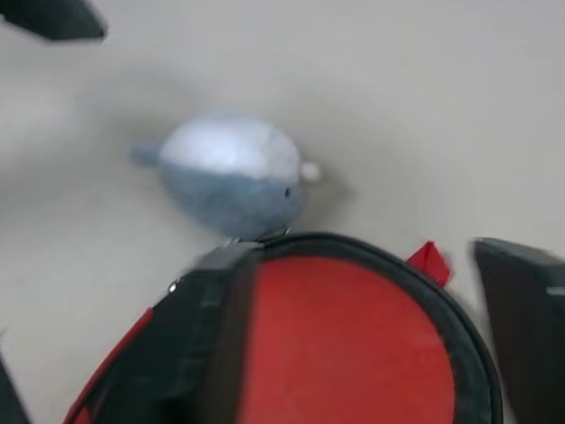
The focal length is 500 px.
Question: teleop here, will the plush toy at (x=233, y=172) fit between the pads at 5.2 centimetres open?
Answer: no

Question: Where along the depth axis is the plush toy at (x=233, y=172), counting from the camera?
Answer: 24.9 centimetres

